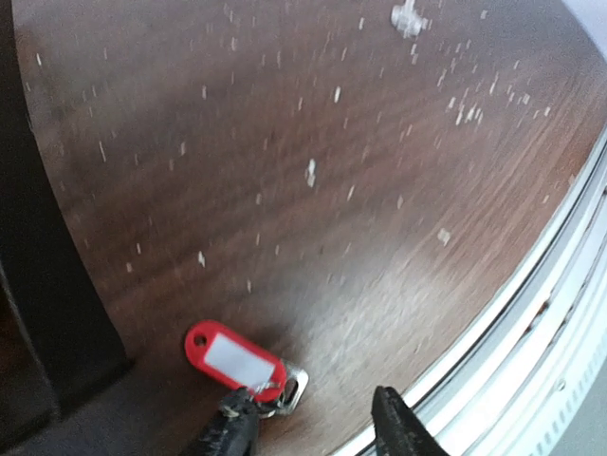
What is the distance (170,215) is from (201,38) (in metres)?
0.110

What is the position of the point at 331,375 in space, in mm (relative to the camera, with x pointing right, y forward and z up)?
(9, 144, -66)

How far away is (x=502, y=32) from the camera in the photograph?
0.780 ft

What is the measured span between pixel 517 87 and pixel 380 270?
0.718 ft

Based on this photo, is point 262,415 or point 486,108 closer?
point 262,415

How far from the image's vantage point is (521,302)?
0.596ft

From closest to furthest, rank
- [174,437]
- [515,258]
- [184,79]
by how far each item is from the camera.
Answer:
[174,437] → [184,79] → [515,258]

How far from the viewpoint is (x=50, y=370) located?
10.4cm

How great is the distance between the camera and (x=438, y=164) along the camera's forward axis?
0.591 ft

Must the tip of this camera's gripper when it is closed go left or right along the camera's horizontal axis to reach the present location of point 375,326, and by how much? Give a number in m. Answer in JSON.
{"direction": "right", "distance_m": 0.030}

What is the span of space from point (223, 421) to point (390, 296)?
108 millimetres

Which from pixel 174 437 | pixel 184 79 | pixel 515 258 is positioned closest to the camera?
pixel 174 437

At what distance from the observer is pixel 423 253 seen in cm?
16.7

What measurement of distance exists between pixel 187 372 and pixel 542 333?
9.06 inches

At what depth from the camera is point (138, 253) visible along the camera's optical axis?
0.432 ft

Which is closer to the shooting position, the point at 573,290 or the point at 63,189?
the point at 63,189

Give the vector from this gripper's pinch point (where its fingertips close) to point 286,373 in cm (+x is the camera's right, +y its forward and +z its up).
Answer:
(-1.3, 4.5, -1.1)

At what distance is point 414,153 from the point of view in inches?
6.96

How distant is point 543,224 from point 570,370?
0.122 metres

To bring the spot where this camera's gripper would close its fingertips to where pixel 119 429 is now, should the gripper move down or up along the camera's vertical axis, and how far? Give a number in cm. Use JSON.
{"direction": "down", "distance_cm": 3.9}

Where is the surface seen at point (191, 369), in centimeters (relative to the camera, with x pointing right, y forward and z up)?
(-5.5, 12.9, -5.9)

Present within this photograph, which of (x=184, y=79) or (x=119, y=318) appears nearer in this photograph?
(x=119, y=318)

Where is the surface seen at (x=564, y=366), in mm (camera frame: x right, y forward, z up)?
(198, 183, -101)

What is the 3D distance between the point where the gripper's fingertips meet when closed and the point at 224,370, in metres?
0.055

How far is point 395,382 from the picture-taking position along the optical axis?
15.1cm

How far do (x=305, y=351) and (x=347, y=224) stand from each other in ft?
0.214

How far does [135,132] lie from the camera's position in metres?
0.140
